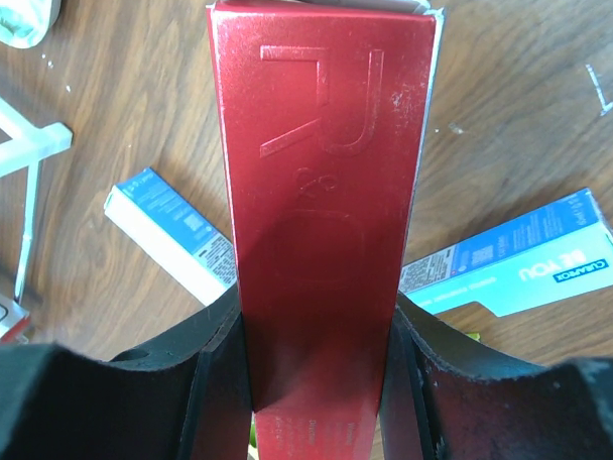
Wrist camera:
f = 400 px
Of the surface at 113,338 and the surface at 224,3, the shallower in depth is the surface at 224,3.
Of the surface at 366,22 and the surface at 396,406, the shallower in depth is the surface at 366,22.
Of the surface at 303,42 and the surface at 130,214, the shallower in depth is the surface at 303,42.
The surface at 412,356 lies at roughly 7.9 cm from the camera.
